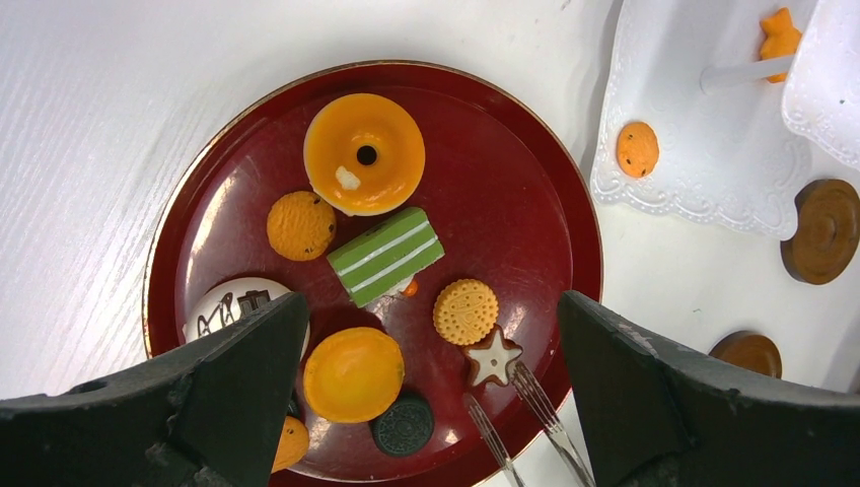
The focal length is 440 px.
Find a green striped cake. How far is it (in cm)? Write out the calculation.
Pixel: (396, 249)
Opposite edges: (342, 283), (433, 229)
Apparent span = √((433 - 342)² + (283 - 229)²) = 106 px
Physical span ≈ 6.5 cm
Depth = focal length × physical span / apparent span = 440 × 6.5 / 106 = 27.0 cm
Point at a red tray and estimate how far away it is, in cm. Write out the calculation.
Pixel: (500, 195)
Opposite edges: (148, 273), (600, 273)
Apparent span = 600 - 148 = 452 px
Physical span ≈ 29.7 cm
Depth = focal length × physical span / apparent span = 440 × 29.7 / 452 = 28.9 cm
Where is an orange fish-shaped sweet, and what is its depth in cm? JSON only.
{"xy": [780, 45], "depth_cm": 37.7}
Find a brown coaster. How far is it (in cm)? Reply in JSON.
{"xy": [819, 249], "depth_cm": 44.8}
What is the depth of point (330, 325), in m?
0.288
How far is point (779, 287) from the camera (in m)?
0.448
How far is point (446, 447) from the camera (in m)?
0.335
